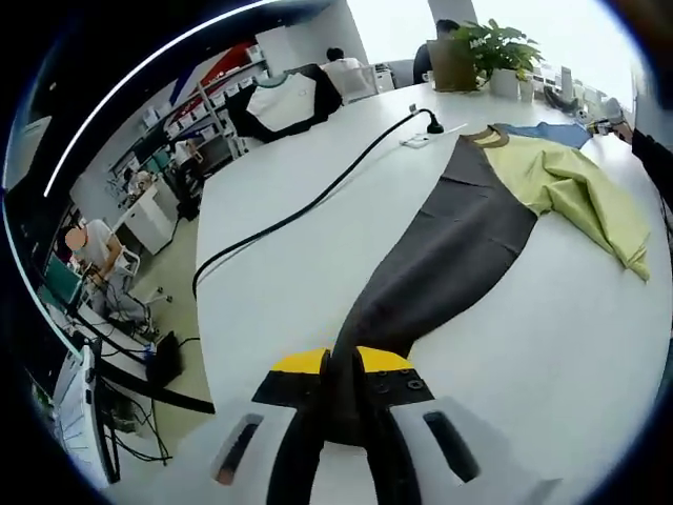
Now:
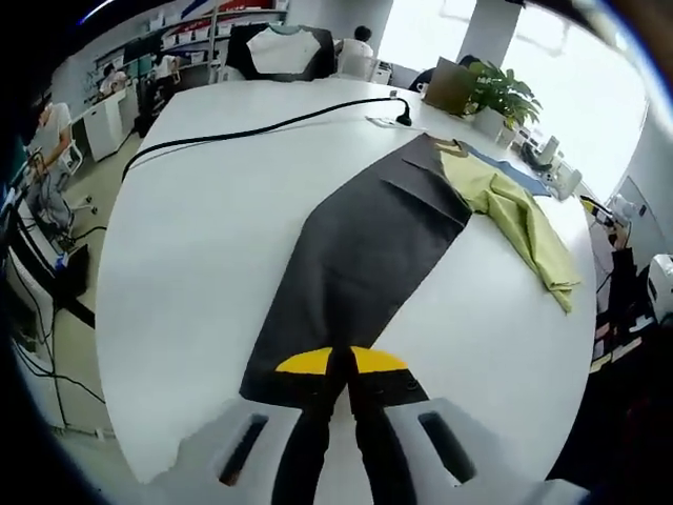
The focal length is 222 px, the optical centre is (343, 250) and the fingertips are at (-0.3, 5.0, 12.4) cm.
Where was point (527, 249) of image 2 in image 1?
[599, 232]
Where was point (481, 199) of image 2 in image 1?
[543, 197]
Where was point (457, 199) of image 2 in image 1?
[523, 209]
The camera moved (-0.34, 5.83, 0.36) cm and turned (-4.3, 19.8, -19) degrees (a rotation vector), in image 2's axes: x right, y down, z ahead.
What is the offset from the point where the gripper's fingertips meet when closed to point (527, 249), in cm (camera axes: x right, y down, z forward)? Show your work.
In image 1: (599, 232)
Lens distortion: too large to triangulate
Estimated depth ≈ 21.8 cm
Right of the camera ≈ 24.3 cm
Down from the camera ≈ 0.0 cm
Offset = (right, down, depth) - fingertips = (24.3, 0.0, 21.8) - (-0.3, 5.0, 12.4) = (24.6, -5.0, 9.4) cm
Between the fingers? no
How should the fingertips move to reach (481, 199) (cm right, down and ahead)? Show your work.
In image 1: (543, 197)
Lens distortion: too large to triangulate
Estimated depth ≈ 25.3 cm
Right of the camera ≈ 18.6 cm
Down from the camera ≈ -6.9 cm
Offset = (right, down, depth) - fingertips = (18.6, -6.9, 25.3) - (-0.3, 5.0, 12.4) = (18.9, -11.9, 12.9) cm
Between the fingers? no
